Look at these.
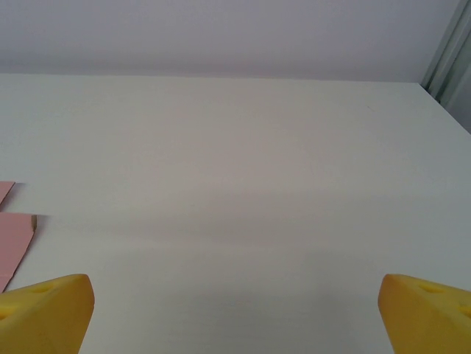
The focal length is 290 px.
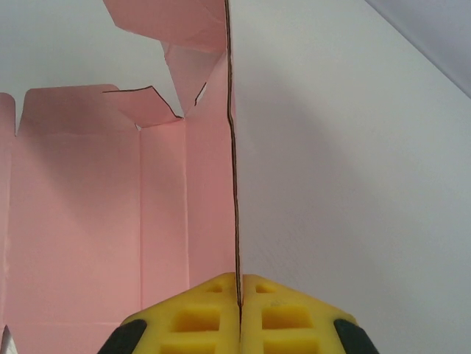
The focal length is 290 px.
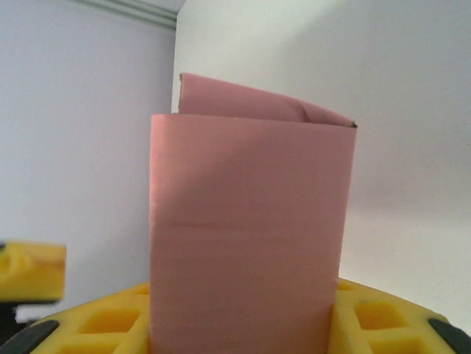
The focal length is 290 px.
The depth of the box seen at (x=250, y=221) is 6.1 cm.
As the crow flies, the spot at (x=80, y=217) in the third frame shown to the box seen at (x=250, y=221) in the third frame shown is 71.5 cm.
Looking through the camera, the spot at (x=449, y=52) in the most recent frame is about 15.4 cm away.
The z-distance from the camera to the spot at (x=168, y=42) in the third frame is 73.4 cm.
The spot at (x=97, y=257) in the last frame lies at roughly 69.0 cm from the camera.
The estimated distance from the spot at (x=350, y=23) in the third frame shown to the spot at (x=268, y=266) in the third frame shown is 21.6 cm.
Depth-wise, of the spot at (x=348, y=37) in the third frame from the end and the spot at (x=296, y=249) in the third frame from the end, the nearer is the spot at (x=296, y=249) in the third frame from the end.
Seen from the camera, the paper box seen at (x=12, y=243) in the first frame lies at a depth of 20.7 cm.
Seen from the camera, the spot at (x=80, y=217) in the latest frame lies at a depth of 66.7 cm.
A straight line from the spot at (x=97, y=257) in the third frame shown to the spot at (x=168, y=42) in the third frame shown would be 56.5 cm long.
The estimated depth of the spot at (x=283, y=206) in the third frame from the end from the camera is 23.5 cm.
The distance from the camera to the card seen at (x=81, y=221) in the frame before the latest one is 23.5 cm.
